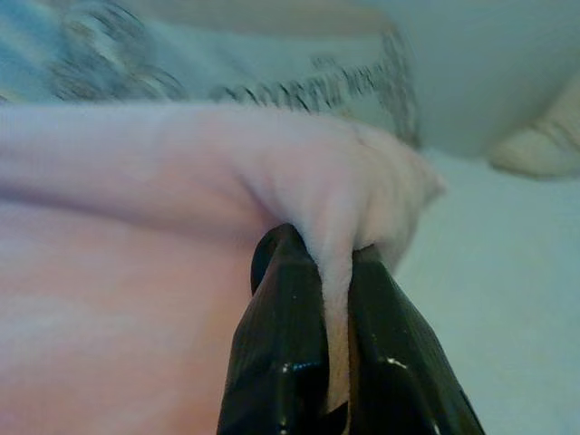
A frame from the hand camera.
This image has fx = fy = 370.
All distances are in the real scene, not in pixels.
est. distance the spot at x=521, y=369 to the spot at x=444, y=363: 489 millimetres
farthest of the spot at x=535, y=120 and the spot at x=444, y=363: the spot at x=535, y=120
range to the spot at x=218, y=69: 476 millimetres
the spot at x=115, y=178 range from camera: 114 millimetres
